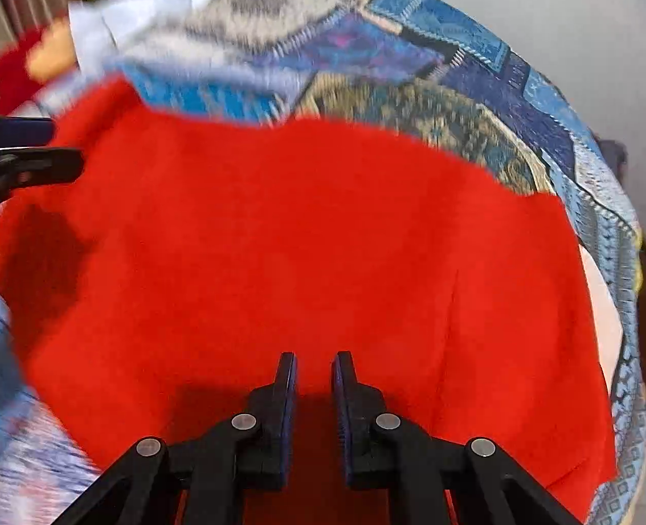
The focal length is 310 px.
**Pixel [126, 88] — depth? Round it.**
about 22 cm

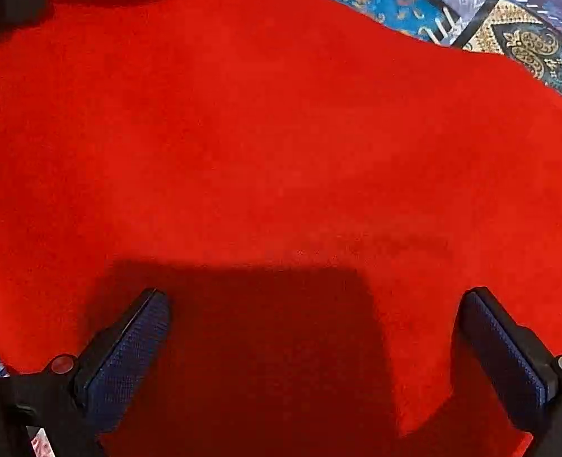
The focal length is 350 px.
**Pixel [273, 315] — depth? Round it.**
about 10 cm

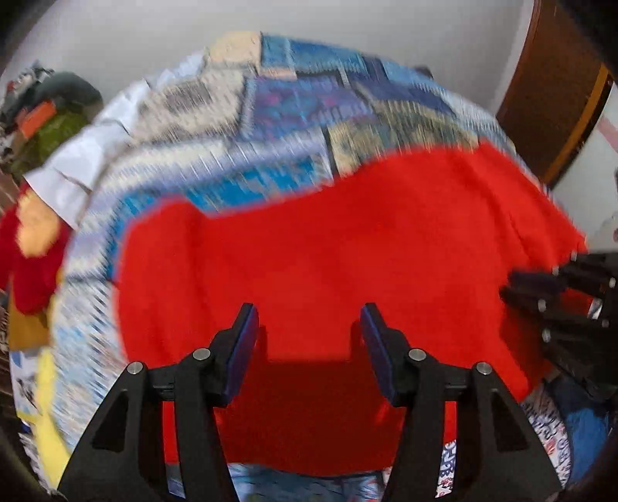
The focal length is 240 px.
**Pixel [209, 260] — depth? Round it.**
about 19 cm

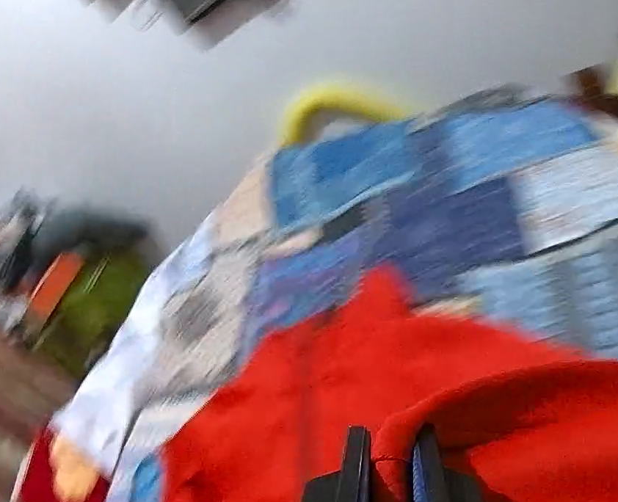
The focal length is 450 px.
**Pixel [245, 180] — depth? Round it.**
about 81 cm

